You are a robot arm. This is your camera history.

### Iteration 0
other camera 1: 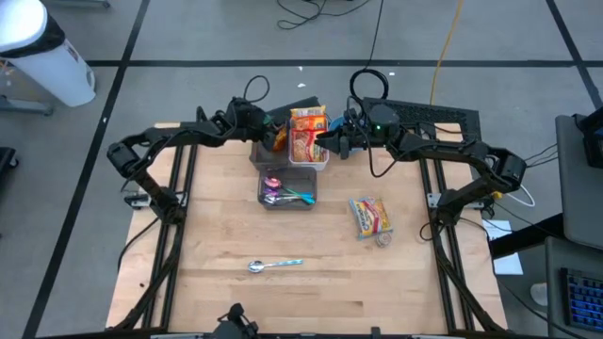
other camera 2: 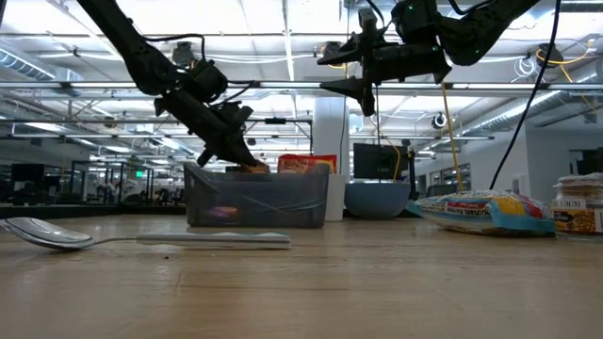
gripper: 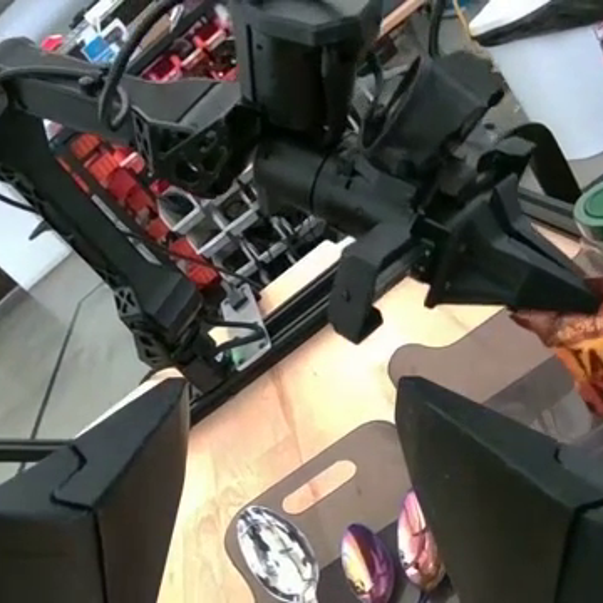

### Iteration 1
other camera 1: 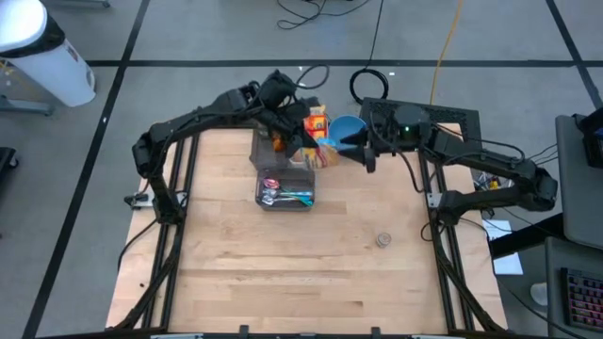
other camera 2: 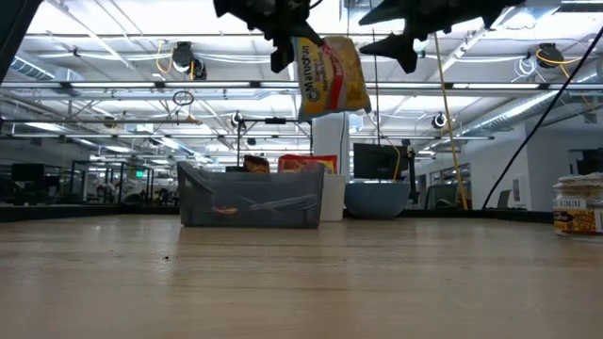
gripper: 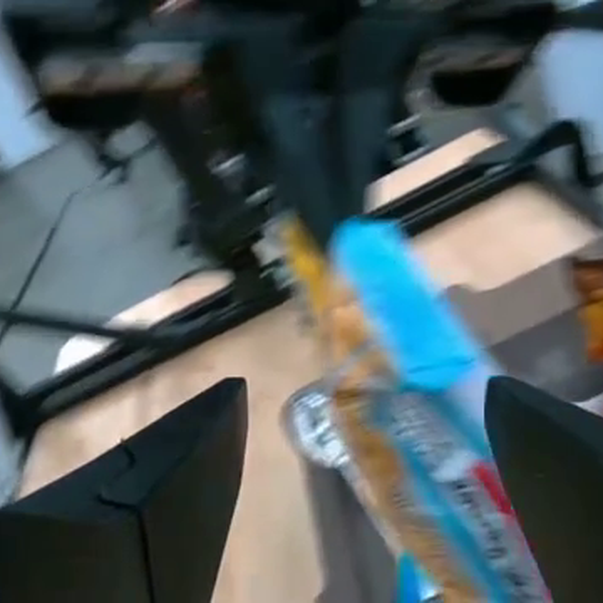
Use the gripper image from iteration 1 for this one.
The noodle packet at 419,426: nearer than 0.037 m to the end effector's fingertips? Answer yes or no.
Yes
